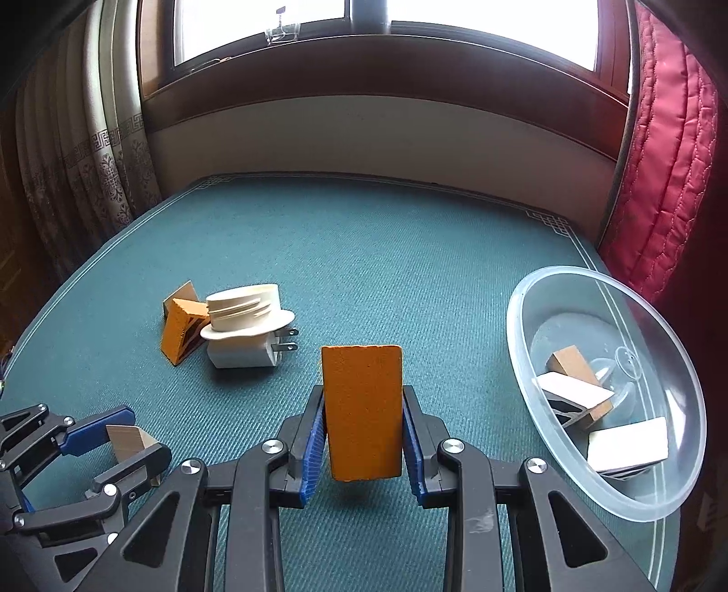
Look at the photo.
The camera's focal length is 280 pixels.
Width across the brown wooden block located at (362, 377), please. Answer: About 1.1 inches
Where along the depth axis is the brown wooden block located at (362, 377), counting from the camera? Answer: About 4.0 inches
